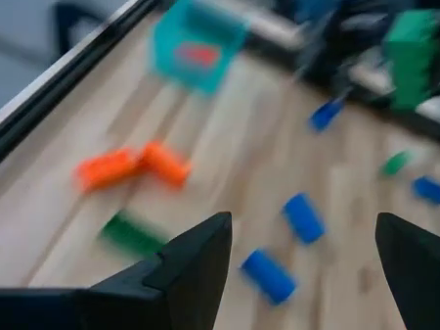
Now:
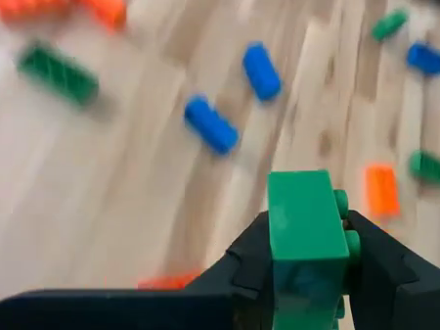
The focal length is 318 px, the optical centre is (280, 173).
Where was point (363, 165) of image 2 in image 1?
hidden
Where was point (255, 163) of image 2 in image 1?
[307, 306]
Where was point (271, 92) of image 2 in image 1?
[314, 236]
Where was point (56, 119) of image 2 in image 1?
hidden
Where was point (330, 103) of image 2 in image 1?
[361, 239]
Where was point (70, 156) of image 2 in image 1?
hidden
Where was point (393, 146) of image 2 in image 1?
hidden
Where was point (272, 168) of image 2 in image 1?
[322, 312]
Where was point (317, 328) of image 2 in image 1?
out of view
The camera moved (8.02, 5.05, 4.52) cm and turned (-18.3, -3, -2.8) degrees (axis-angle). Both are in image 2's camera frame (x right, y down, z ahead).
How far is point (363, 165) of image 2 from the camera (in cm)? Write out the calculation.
Same point in image 1: hidden, so can't triangulate
Estimated depth ≈ 44.0 cm
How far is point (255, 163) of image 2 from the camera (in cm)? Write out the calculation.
Same point in image 1: (307, 306)
Lens distortion: small
Corrected for the turn = (307, 306) rotated by (18.3, 3, 2.8) degrees = (318, 199)
Disparity in x = 318 - 255 = 63 px
Pixels from centre = 318 - 280 = 38 px
Depth = (focal length · move right - pixels from centre · move ahead) / disparity = (318 · 8.02 - 38 · 4.52) / 63 = (2550.36 - 171.76) / 63 = 2378.6 / 63 = 37.8 cm
